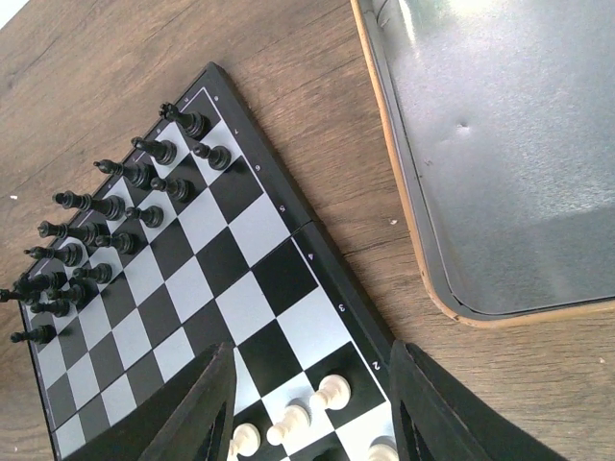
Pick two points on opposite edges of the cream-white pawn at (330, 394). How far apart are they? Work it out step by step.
Physical size ≈ 1.5 cm
Opposite edges: (330, 376), (330, 408)
Apparent size = 408 − 376 = 32 px
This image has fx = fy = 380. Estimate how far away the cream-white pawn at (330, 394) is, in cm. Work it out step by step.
Depth = focal length × physical size ÷ apparent size = 380 × 1.5 ÷ 32 = 17.8 cm
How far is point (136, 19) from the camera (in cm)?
33.1
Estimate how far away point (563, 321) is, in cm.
15.8
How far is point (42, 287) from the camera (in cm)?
30.0
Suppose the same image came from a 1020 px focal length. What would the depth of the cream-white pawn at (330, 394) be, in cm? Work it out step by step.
Depth = focal length × physical size ÷ apparent size = 1020 × 1.5 ÷ 32 = 47.8 cm
